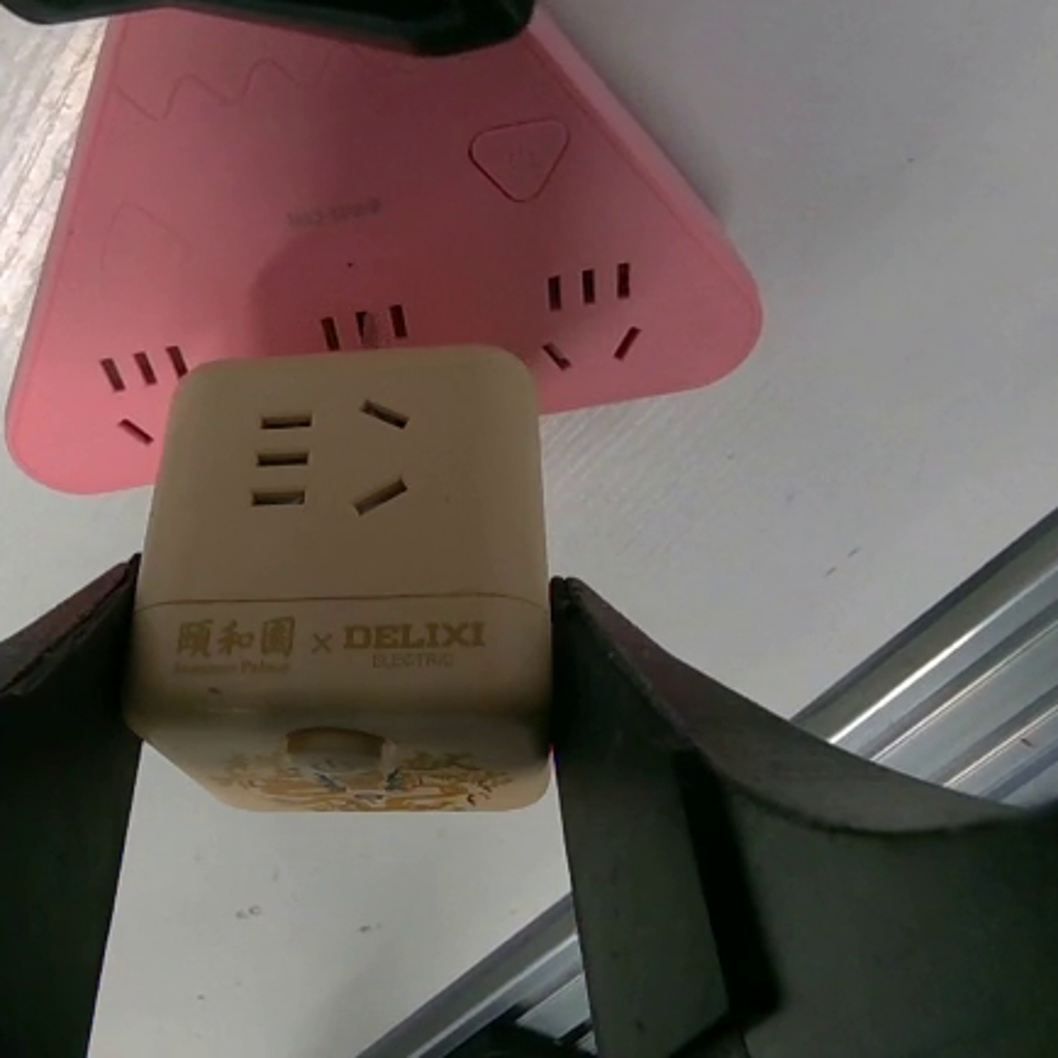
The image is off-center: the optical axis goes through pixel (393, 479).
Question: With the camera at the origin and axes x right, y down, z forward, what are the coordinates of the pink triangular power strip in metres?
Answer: (-0.019, -0.048, 0.158)

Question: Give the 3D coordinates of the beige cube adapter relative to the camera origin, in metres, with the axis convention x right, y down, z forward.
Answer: (-0.007, 0.021, 0.117)

